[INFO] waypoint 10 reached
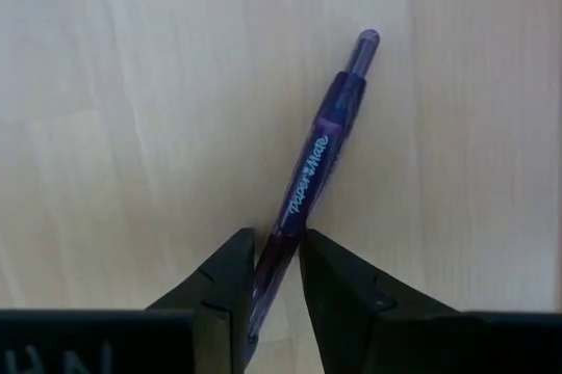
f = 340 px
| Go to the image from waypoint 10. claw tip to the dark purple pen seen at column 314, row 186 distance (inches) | 1 |
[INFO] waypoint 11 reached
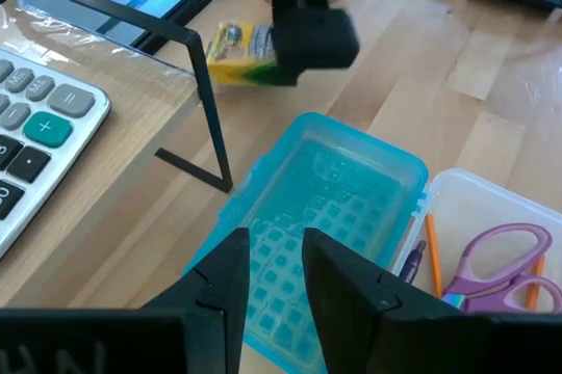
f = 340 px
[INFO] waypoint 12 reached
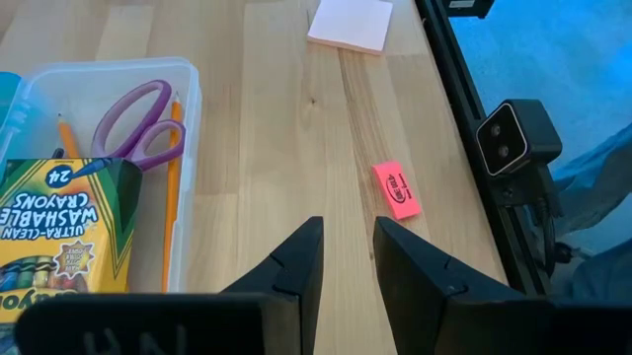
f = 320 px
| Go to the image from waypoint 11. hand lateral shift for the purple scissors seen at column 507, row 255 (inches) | 8 to the right |
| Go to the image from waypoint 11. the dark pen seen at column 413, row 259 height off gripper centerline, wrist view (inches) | 4 down |
